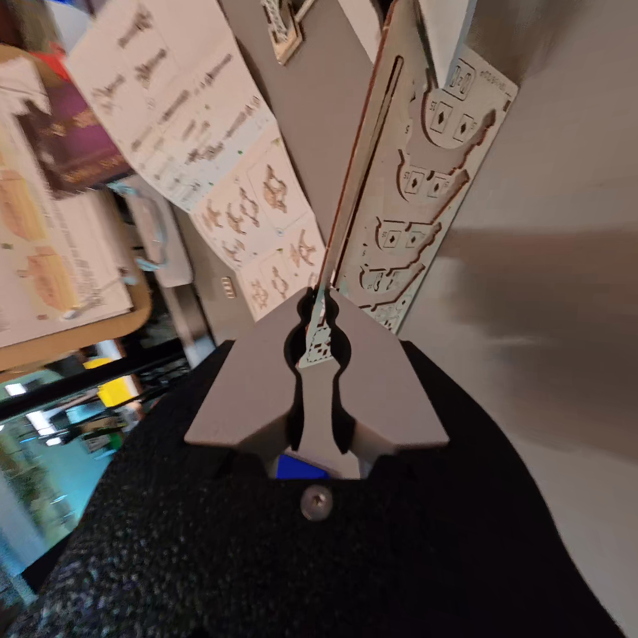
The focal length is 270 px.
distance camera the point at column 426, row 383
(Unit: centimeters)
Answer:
That's 8.0 centimeters.
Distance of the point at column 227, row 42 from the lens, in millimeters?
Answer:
Maybe 228 millimeters.
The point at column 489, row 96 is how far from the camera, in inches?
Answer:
Approximately 5.0 inches.
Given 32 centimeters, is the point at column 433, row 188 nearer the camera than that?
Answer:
yes
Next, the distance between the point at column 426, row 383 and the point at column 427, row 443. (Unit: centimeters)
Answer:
Best guess: 2.0 centimeters.
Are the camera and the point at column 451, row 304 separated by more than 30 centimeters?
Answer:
no
